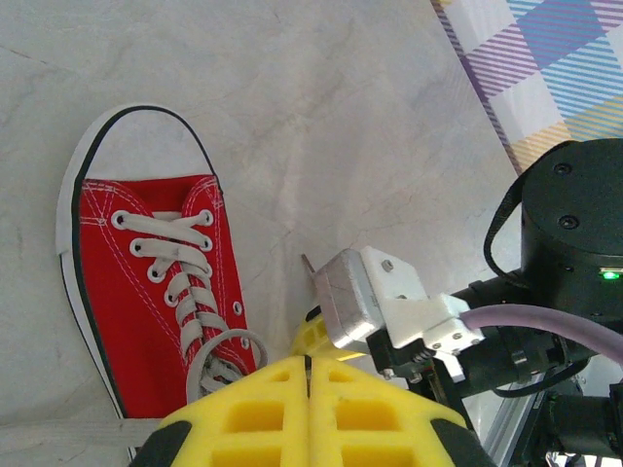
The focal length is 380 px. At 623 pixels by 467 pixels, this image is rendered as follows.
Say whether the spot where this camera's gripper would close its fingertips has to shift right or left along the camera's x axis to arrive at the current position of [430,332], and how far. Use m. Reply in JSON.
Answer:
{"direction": "right", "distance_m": 0.053}

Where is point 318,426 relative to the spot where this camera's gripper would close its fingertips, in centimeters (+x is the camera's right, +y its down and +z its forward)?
(0.1, -0.4, -3.1)

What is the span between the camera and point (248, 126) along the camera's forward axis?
307mm

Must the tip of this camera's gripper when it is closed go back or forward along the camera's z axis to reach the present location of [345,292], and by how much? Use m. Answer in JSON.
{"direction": "forward", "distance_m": 0.074}

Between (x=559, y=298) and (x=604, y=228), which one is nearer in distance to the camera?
(x=604, y=228)

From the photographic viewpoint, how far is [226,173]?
0.927 feet

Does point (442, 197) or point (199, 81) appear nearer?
point (199, 81)

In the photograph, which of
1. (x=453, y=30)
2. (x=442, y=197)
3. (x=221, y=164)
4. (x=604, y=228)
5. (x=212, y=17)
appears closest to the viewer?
(x=604, y=228)

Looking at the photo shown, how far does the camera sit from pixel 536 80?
0.61 meters

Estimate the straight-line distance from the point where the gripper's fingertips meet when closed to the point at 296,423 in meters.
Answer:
0.03

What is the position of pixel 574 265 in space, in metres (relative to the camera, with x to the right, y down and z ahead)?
(0.103, 0.012, 0.145)

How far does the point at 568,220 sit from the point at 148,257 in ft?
0.62

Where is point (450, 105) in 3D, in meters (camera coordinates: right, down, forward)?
(0.206, -0.185, 0.543)

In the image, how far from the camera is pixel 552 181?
0.16 meters

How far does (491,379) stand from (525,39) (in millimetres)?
614

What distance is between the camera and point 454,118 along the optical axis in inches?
21.27

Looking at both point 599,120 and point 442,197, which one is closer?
point 442,197

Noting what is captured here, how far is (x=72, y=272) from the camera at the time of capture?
0.605 feet

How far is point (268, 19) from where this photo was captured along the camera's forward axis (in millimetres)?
358

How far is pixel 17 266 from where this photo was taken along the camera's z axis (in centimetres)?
19.1

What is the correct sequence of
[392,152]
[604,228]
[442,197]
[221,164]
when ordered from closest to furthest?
[604,228]
[221,164]
[392,152]
[442,197]

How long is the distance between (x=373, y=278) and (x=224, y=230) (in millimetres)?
100

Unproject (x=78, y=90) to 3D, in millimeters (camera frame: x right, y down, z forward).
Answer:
(-140, -89, 233)

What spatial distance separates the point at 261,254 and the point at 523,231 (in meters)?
0.17

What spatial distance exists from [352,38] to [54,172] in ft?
1.16

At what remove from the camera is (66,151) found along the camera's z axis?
0.722 feet

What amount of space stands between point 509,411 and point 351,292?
373 millimetres
